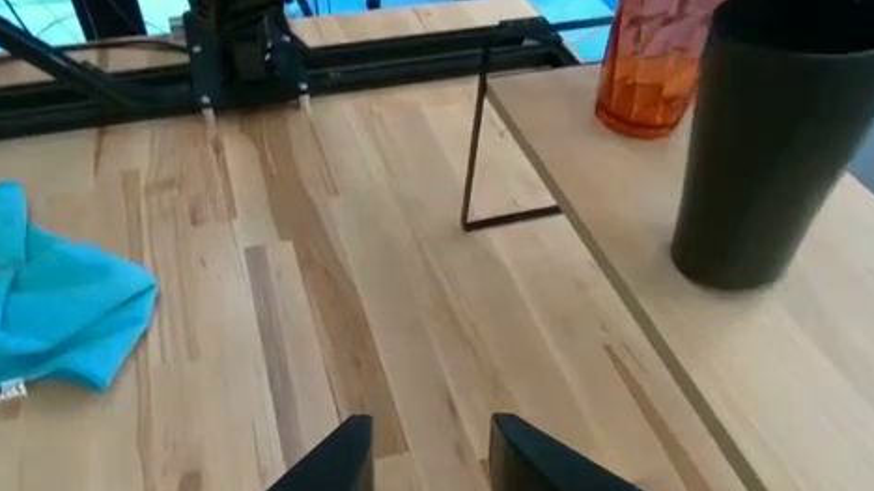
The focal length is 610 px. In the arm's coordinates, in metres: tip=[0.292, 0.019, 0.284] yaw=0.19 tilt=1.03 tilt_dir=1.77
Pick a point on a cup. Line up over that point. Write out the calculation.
Cup: pixel (790, 137)
Spot straight below the gripper: below the picture
Error right in the picture ≈ 0.175 m
Error up in the picture ≈ 0.192 m
Picture right, in the arm's axes = (cos(yaw), sin(yaw)) = (cos(0.19), sin(0.19)) = (0.982, 0.189)
Picture up, in the arm's axes = (-sin(yaw), cos(yaw)) = (-0.189, 0.982)
Move = error right * picture right + error up * picture up = 0.175 * (0.982, 0.189) + 0.192 * (-0.189, 0.982) = (0.136, 0.222) m
New position = tip + move = (0.292, 0.019) + (0.136, 0.222) = (0.428, 0.241) m
Distance to move = sqrt(0.136^2 + 0.222^2) = 0.260 m
Lined up before moving (within 0.02 m)? 0.260 >= 0.02, so no
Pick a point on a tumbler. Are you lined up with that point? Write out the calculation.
Tumbler: pixel (660, 66)
Spot straight below the gripper: below the picture
Error right in the picture ≈ 0.165 m
Error up in the picture ≈ 0.325 m
Picture right, in the arm's axes = (cos(yaw), sin(yaw)) = (cos(0.19), sin(0.19)) = (0.982, 0.189)
Picture up, in the arm's axes = (-sin(yaw), cos(yaw)) = (-0.189, 0.982)
Move = error right * picture right + error up * picture up = 0.165 * (0.982, 0.189) + 0.325 * (-0.189, 0.982) = (0.101, 0.350) m
New position = tip + move = (0.292, 0.019) + (0.101, 0.350) = (0.393, 0.369) m
Distance to move = sqrt(0.101^2 + 0.350^2) = 0.364 m
Lined up (within 0.02 m)? 0.364 >= 0.02, so no
